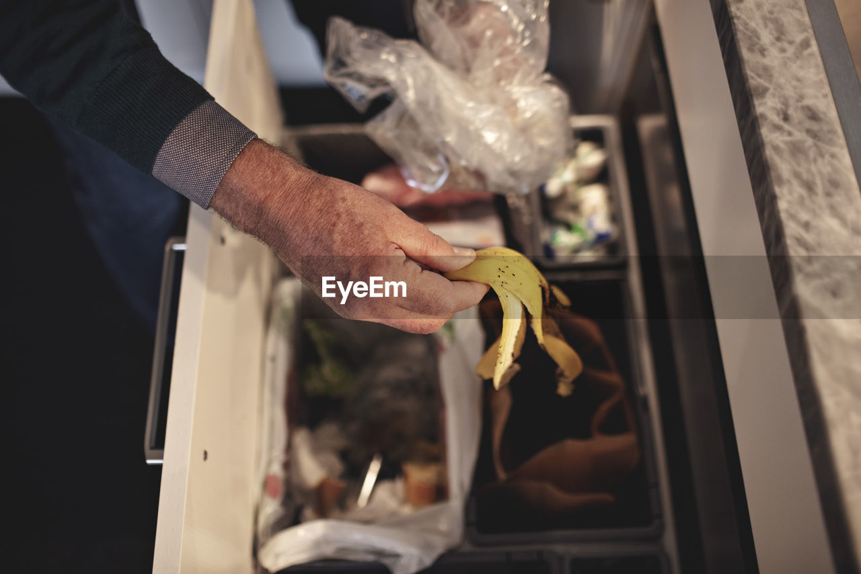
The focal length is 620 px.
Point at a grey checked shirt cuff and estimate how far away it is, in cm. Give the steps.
Position in the image: (200, 152)
Endpoints: (173, 188), (230, 114)
Size in pixels = √((230 − 173)² + (188 − 114)²) = 93 px
Real size ≈ 7.5 cm
Distance = focal length × real size / size in pixels = 620 × 7.5 / 93 = 50.0 cm
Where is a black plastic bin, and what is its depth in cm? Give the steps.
Position in the image: (635, 488)
Endpoints: (562, 542), (621, 276)
Size in pixels = √((621 − 562)² + (542 − 276)²) = 272 px
Real size ≈ 28.1 cm
Distance = focal length × real size / size in pixels = 620 × 28.1 / 272 = 64.1 cm
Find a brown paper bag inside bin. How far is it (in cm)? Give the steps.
Position in the image: (559, 426)
Endpoints: (557, 516), (560, 309)
Size in pixels = √((560 − 557)² + (516 − 309)²) = 207 px
Real size ≈ 20.7 cm
Distance = focal length × real size / size in pixels = 620 × 20.7 / 207 = 62.0 cm
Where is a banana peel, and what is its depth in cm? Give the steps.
Position in the image: (514, 301)
Endpoints: (490, 247), (562, 396)
Size in pixels = √((562 − 490)² + (396 − 247)²) = 165 px
Real size ≈ 13.3 cm
Distance = focal length × real size / size in pixels = 620 × 13.3 / 165 = 50.0 cm
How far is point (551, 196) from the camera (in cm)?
82.3
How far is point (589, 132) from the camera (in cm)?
83.8
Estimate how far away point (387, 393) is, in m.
0.773
